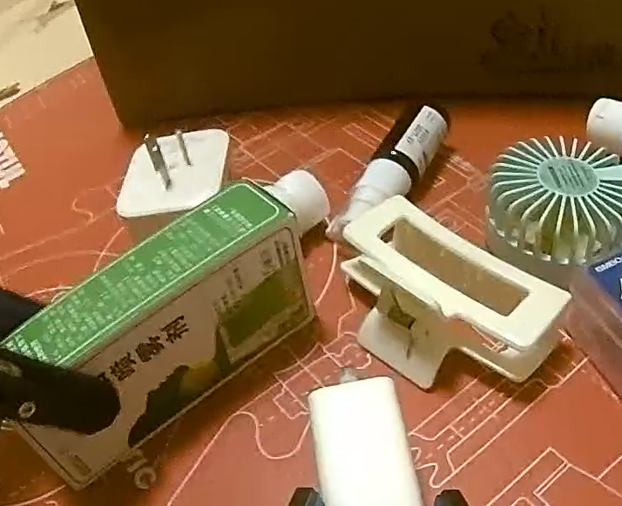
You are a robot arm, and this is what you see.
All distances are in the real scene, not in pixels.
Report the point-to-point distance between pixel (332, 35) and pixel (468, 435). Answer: Approximately 218mm
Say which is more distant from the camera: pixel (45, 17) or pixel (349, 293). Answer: Pixel (45, 17)
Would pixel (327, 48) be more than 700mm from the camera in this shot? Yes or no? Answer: No
